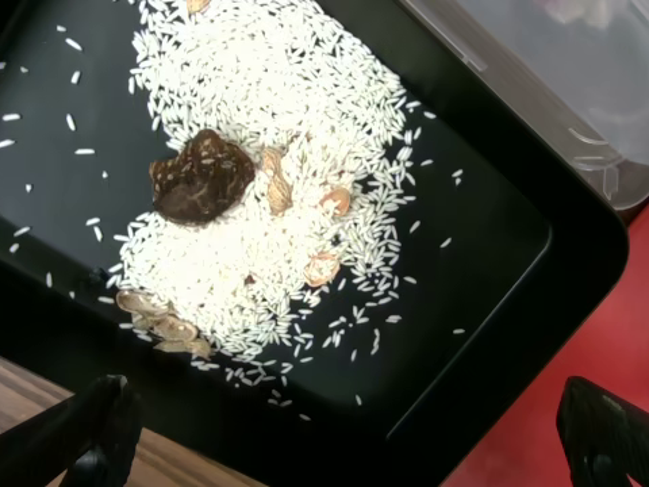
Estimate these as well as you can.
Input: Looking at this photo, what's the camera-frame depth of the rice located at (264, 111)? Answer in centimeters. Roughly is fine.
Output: 19 cm
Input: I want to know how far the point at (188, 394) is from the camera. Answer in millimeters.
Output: 206 mm
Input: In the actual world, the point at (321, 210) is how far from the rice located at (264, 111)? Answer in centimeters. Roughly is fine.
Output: 5 cm
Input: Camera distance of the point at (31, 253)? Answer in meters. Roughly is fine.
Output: 0.19 m
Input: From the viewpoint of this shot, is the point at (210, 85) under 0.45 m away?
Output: Yes
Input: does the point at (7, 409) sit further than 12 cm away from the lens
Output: Yes
